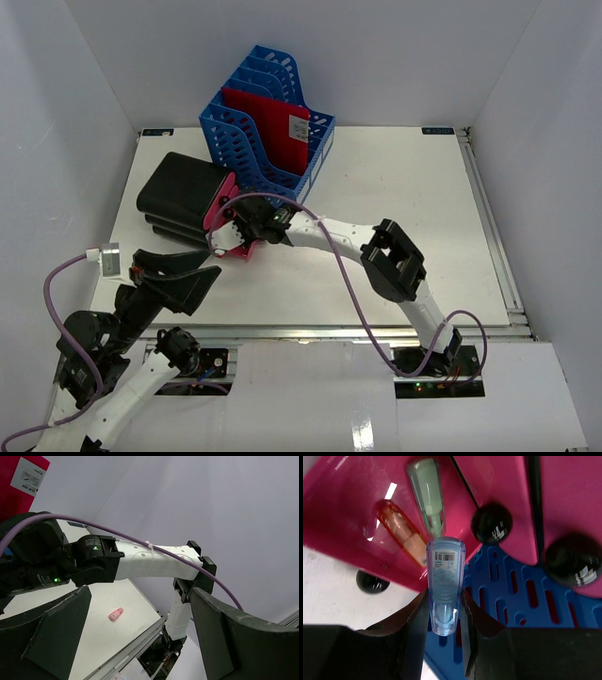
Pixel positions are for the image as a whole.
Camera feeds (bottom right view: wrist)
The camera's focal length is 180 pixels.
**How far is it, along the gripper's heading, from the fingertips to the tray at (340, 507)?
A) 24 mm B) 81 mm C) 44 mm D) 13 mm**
C)

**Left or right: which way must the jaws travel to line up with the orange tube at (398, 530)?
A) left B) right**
A)

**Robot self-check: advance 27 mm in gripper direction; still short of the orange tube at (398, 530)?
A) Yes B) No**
A)

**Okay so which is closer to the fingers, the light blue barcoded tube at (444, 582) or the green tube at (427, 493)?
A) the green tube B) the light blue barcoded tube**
B)

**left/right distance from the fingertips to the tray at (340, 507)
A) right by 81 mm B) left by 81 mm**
B)

